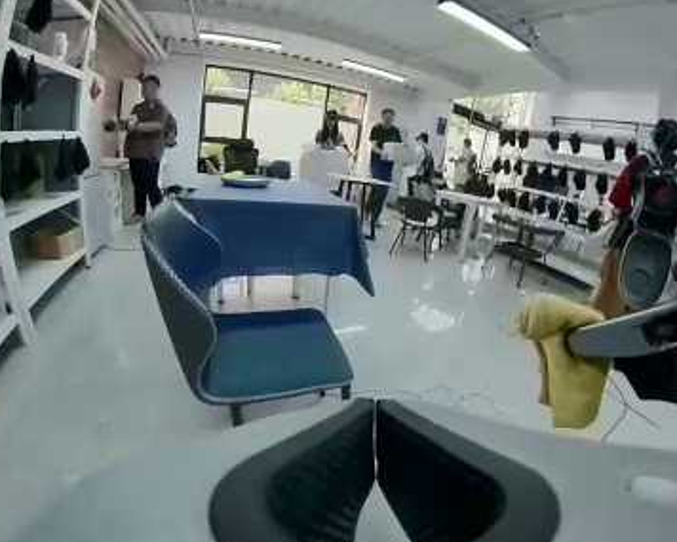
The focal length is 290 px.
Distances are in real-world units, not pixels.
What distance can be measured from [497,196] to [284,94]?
14.705 feet

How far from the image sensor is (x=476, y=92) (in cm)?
456.1

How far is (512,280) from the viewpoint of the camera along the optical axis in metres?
2.864

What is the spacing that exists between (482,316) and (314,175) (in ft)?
10.344

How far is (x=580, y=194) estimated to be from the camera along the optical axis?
108.60 inches

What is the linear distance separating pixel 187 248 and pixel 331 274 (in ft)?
2.024

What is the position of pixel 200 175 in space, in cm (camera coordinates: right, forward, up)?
(-278.5, 537.6, 187.0)

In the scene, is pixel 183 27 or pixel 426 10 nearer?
pixel 426 10

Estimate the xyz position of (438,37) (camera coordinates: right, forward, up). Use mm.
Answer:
(1367, 3281, 3427)

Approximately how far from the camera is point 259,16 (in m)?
3.231

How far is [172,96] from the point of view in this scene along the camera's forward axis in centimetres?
458.9

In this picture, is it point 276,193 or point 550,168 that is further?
point 550,168

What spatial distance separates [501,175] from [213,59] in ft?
18.588

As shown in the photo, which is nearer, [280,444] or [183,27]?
[280,444]

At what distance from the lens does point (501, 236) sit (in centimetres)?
357.3

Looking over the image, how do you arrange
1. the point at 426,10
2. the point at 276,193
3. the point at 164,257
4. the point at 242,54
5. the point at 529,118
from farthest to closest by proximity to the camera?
the point at 242,54 → the point at 529,118 → the point at 426,10 → the point at 276,193 → the point at 164,257

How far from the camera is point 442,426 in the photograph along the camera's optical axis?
80 millimetres

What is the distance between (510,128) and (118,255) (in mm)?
5245

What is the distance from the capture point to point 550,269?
10.076 ft

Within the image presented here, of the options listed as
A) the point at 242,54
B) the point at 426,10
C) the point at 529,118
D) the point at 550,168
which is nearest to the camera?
the point at 426,10

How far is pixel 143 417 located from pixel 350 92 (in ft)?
20.173

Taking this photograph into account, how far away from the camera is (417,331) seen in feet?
5.844

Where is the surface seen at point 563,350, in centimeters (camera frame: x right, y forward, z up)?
(19.2, 19.9, -7.2)
